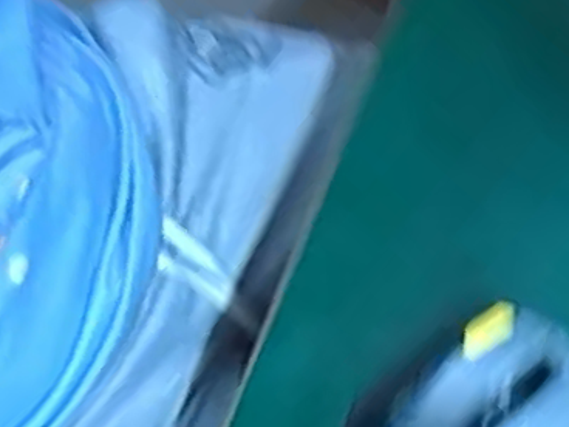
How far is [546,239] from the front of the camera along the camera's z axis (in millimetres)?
396

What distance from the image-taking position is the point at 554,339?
365mm

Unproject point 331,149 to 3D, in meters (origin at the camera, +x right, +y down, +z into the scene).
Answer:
(0.030, -0.039, 0.564)

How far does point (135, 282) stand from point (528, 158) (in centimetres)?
22.5

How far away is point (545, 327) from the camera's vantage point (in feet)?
1.20

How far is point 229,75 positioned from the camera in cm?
57.1

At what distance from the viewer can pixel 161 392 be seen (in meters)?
0.52

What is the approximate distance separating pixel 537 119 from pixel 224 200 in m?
0.20

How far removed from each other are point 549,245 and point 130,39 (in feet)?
0.96

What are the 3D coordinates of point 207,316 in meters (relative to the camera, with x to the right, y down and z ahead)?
(-0.043, 0.061, 0.530)

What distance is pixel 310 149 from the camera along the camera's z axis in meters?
0.57

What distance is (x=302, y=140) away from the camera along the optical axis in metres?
0.57

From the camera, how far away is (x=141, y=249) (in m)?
0.51

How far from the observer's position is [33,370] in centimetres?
47.1

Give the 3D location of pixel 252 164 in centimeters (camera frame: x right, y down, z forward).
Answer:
(-1.8, -2.9, 55.9)
